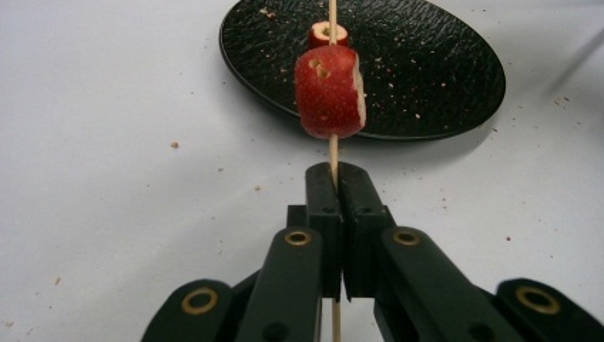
Tell me by how much the spot at (93, 70) is farther from the camera than the spot at (480, 238). I need it in centimeters.
=> 5.2 cm
Guess how far the spot at (406, 107) is from the lens. I need it in centimeters.
=> 20.1 cm
How far away from the viewer does the spot at (314, 37) sit? I need it in centimeters.
=> 22.0 cm
What distance separates the spot at (406, 107) from the spot at (516, 131)? I need it in centimeters.
=> 8.6 cm
Identify whichever of the spot at (516, 131) and the spot at (171, 201) lies farther from the camera.
=> the spot at (516, 131)
Estimate depth: the spot at (147, 121). I need it in centimeters.
=> 18.7 cm
